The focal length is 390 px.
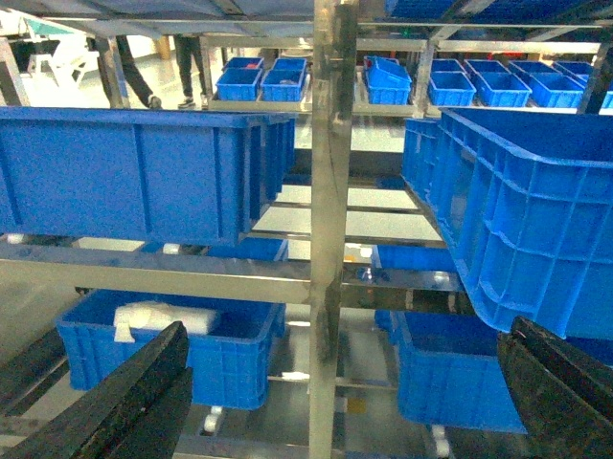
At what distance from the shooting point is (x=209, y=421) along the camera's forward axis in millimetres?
774

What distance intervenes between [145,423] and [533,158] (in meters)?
0.317

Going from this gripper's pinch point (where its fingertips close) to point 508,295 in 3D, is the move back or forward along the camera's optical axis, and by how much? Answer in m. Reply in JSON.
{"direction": "forward", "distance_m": 0.251}

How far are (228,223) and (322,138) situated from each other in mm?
201

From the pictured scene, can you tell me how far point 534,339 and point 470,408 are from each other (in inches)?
29.89

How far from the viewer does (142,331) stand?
28.91 inches

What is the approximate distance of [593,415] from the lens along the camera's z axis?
0.074 metres

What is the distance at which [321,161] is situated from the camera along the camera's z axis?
0.396 meters

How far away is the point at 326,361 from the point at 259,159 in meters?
0.312

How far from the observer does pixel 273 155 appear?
0.693 meters

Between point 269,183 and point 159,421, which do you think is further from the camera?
point 269,183

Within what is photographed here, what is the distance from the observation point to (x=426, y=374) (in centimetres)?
72.0

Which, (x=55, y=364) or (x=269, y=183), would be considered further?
(x=55, y=364)

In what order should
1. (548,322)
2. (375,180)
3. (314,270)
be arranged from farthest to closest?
(375,180) > (314,270) > (548,322)

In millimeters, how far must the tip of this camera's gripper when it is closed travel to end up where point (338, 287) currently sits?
376

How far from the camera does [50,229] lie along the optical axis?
1.778ft

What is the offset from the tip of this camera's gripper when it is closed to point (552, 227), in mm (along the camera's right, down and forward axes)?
(185, -33, 216)

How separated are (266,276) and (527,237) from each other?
0.293 meters

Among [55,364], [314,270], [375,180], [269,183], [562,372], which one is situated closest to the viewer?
[562,372]

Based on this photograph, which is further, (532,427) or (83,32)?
(83,32)

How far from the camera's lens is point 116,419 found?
0.069 m

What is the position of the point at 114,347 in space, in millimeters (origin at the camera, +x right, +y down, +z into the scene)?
(-395, 211, 747)

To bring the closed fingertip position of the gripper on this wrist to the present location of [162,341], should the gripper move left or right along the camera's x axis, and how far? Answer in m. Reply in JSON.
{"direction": "left", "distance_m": 0.044}

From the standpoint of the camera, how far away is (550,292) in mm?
340

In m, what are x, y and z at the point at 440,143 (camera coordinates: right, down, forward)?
(0.205, -0.161, 0.645)

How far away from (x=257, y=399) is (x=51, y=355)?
1.698 ft

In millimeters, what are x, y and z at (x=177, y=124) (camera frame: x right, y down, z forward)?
(-170, -141, 469)
